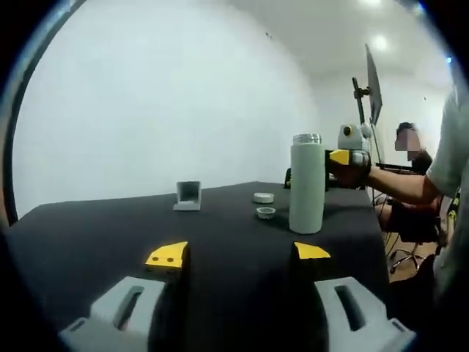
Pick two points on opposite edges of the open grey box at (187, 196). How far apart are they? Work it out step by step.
Real size ≈ 6.7 cm
Endpoints: (176, 196), (200, 196)
Apparent size = 200 − 176 = 24 px
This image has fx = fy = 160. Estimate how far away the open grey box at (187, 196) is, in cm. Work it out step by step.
Depth = focal length × real size ÷ apparent size = 160 × 6.7 ÷ 24 = 44.7 cm
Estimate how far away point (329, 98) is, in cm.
190.5
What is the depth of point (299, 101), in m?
1.553
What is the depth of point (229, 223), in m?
0.291
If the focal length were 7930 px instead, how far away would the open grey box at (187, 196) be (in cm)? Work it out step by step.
Depth = focal length × real size ÷ apparent size = 7930 × 6.7 ÷ 24 = 2213.8 cm
